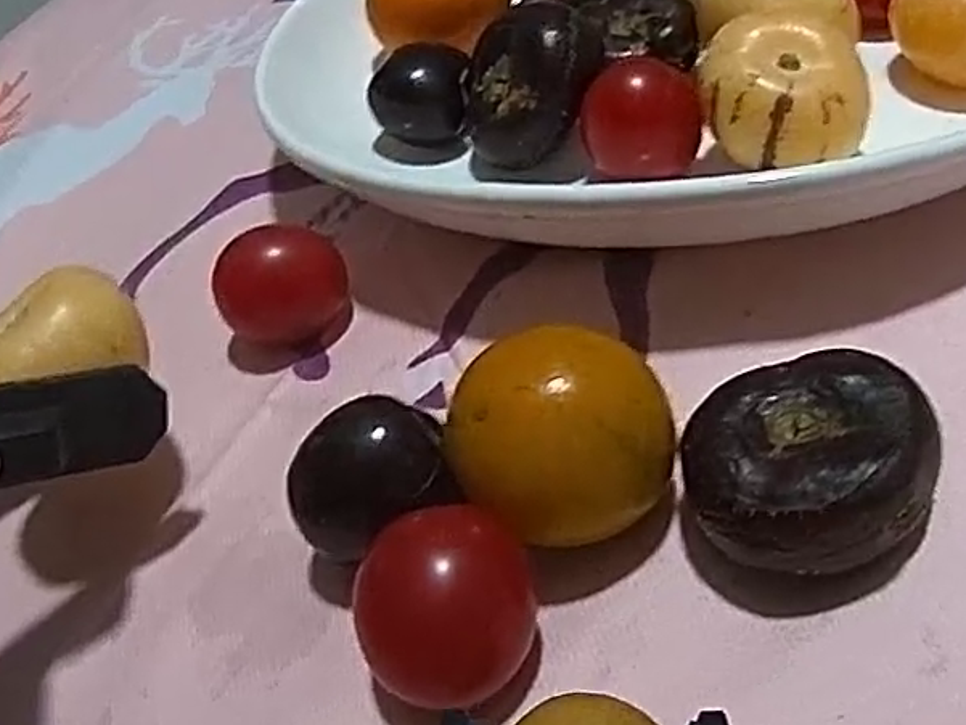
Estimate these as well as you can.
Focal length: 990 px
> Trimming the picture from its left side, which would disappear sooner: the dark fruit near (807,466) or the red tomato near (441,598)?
The red tomato.
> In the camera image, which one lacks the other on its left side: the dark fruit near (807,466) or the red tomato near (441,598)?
The red tomato.
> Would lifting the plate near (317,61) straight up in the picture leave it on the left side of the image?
Yes.
